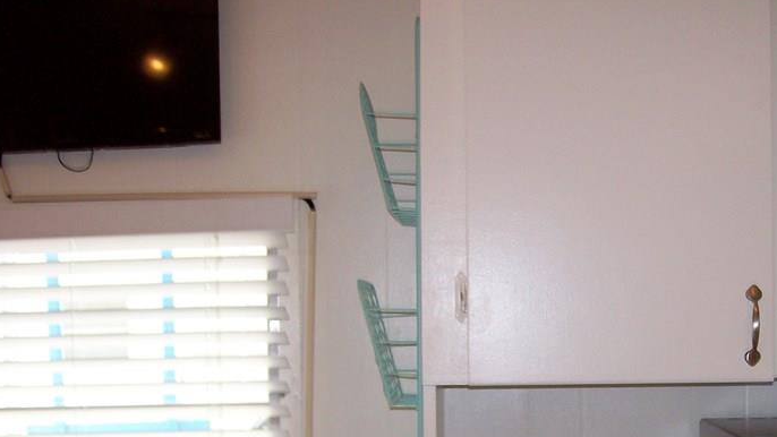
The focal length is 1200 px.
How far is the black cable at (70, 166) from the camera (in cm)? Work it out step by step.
Edge pixels: (56, 157), (94, 154)
Physical span: about 6.4 cm
Apparent span = sqrt((94 - 56)^2 + (157 - 154)^2) = 38 px
Depth = focal length * physical span / apparent span = 1200 * 6.4 / 38 = 202.1 cm
